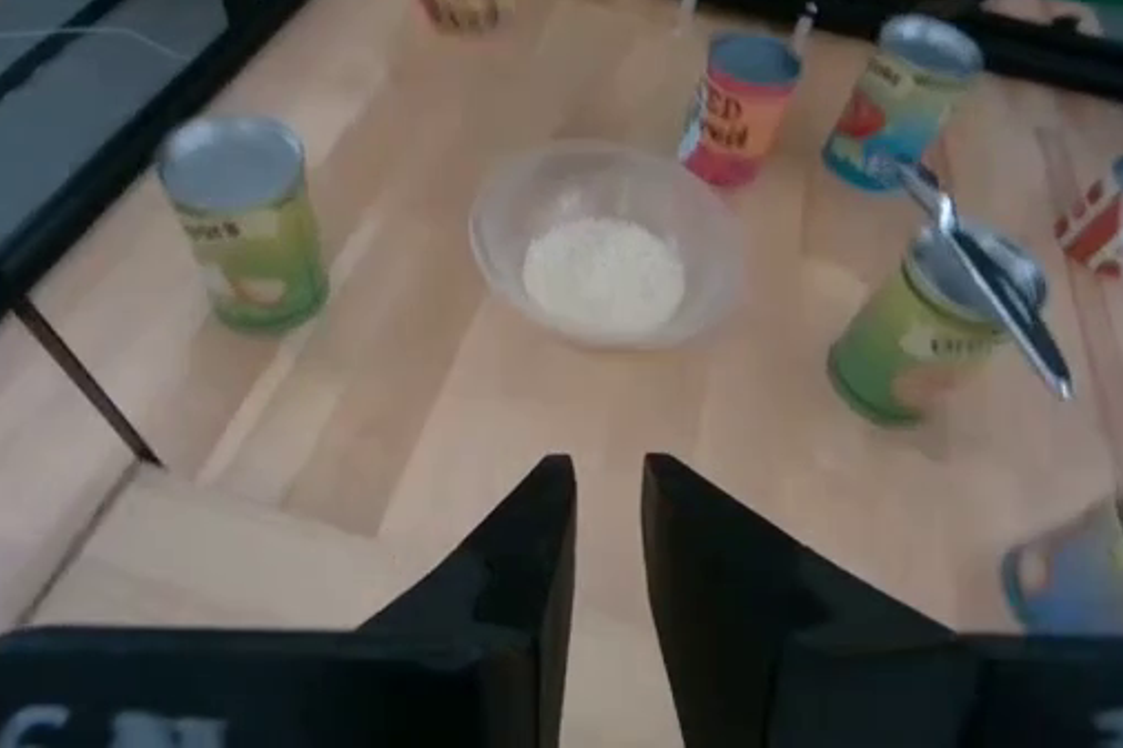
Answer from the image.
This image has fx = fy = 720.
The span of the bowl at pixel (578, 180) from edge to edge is 15.6cm.
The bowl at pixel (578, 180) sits 46.0cm from the camera.
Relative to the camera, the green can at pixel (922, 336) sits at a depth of 35.6cm.
